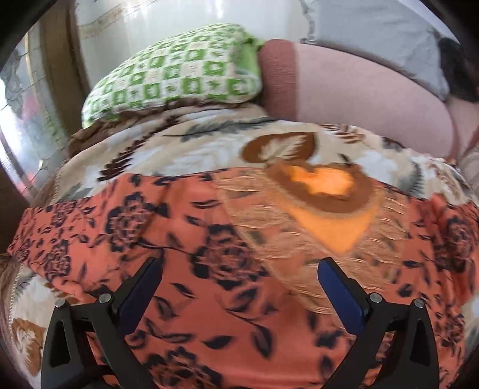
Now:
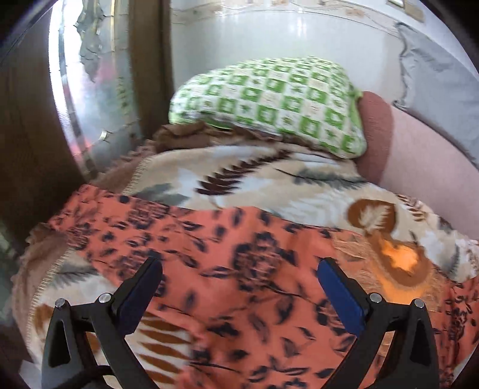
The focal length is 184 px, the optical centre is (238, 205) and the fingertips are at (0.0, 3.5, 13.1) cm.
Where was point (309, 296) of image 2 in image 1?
[182, 247]
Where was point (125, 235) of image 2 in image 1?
[49, 236]
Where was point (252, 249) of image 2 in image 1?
[124, 211]
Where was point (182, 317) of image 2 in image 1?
[73, 286]
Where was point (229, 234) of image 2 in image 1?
[107, 204]
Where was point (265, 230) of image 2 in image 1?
[135, 190]
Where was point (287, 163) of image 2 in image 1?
[175, 127]
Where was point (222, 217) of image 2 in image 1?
[106, 193]
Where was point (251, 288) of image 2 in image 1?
[122, 248]
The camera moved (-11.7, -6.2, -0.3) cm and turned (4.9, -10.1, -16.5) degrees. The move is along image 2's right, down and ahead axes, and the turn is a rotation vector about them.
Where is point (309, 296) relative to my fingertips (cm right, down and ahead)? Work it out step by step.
In image 1: (182, 247)
Lens distortion: too large to triangulate
Depth by eye ≈ 18.1 cm
Right of the camera ≈ 8.0 cm
Down from the camera ≈ 10.4 cm
Offset = (right, down, depth) - fingertips = (8.0, 10.4, 18.1) - (0.0, 3.5, 13.1) = (8.0, 6.9, 5.0) cm
Between the fingers? no
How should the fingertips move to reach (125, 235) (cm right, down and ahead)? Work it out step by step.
In image 1: (49, 236)
Lens distortion: too large to triangulate
Depth by eye ≈ 23.3 cm
Right of the camera ≈ -16.8 cm
Down from the camera ≈ 4.4 cm
Offset = (right, down, depth) - fingertips = (-16.8, 4.4, 23.3) - (0.0, 3.5, 13.1) = (-16.8, 0.9, 10.2) cm
Between the fingers? no
